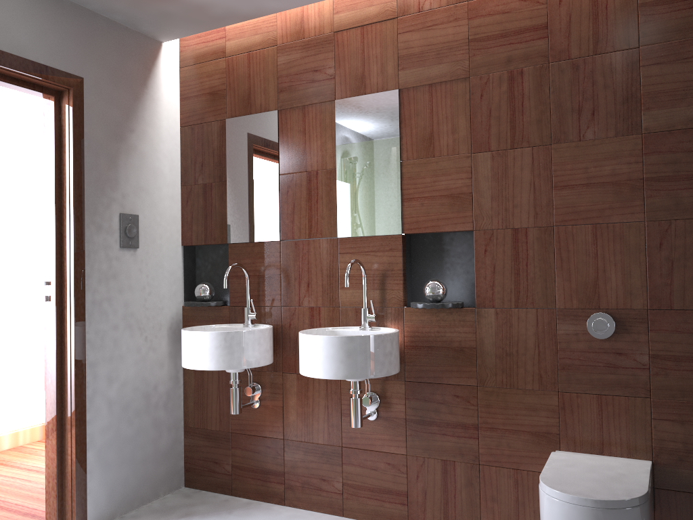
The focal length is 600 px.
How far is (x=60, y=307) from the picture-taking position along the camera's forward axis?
103 inches

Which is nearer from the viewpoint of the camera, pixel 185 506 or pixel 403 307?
pixel 403 307

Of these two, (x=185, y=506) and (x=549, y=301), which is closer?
(x=549, y=301)

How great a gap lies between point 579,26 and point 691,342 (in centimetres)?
123

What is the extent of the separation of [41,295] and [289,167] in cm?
238

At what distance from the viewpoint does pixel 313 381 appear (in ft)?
9.21

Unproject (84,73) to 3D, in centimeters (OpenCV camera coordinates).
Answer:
(-117, -83, 268)

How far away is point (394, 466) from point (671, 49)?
6.44 feet

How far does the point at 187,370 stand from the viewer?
3158mm

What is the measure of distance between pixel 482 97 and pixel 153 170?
1.65 meters

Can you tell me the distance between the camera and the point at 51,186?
8.62 feet

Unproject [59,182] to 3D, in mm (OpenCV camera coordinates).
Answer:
(-1259, -340, 2636)

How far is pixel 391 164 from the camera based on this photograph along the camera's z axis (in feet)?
8.64

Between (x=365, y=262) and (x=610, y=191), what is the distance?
1038 mm

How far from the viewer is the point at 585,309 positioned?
7.41 feet

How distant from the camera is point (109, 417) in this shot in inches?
108

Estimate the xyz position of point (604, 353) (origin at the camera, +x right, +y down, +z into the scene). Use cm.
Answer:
(96, 35, 223)

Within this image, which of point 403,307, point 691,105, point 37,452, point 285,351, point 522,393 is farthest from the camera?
point 37,452

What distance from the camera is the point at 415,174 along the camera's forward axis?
2588mm

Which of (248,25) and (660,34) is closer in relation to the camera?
(660,34)

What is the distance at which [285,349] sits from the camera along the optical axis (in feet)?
9.45

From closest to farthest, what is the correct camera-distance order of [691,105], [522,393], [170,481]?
1. [691,105]
2. [522,393]
3. [170,481]

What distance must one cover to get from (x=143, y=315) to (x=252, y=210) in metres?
0.74
